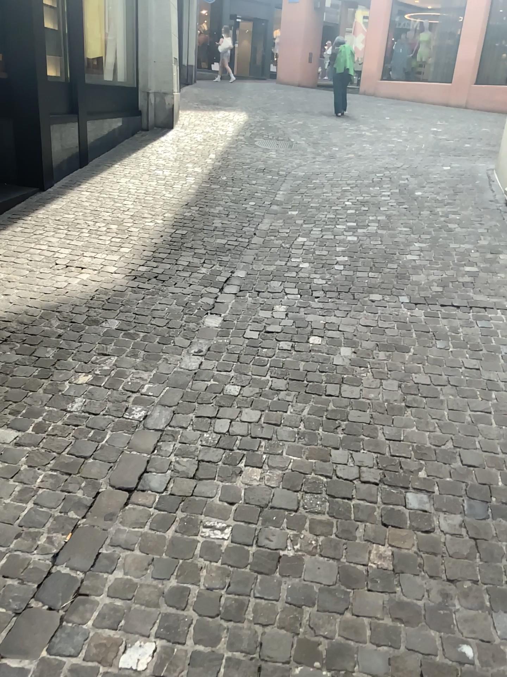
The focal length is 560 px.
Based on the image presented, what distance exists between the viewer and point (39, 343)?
10.3 ft

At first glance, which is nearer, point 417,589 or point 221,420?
point 417,589

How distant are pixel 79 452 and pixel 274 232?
309cm

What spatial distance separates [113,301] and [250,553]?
219cm

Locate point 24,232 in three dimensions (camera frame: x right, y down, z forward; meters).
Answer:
(-1.93, -0.83, 4.72)

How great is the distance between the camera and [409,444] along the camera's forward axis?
248 centimetres

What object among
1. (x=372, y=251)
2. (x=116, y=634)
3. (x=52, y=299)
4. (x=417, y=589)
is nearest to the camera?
(x=116, y=634)

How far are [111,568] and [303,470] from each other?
0.85 meters

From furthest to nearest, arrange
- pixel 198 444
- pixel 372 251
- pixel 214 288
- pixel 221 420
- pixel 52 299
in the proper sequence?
pixel 372 251, pixel 214 288, pixel 52 299, pixel 221 420, pixel 198 444

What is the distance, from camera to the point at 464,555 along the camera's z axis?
6.40 ft

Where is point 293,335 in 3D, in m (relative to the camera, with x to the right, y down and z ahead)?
(0.24, 0.03, 3.37)

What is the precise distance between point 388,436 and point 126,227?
3269 millimetres

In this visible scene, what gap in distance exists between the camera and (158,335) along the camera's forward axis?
3322mm

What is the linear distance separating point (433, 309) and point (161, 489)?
2.27m

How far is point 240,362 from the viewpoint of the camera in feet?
10.2

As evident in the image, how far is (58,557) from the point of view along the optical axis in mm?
1879

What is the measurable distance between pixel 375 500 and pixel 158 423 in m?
1.03

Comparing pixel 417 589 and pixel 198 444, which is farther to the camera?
pixel 198 444

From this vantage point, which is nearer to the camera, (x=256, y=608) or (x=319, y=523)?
(x=256, y=608)

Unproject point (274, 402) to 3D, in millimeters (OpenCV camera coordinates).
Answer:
(109, 349, 2766)

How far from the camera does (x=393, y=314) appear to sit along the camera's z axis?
3633 mm

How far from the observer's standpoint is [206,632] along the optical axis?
1653 millimetres

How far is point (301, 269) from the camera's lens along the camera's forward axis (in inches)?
169
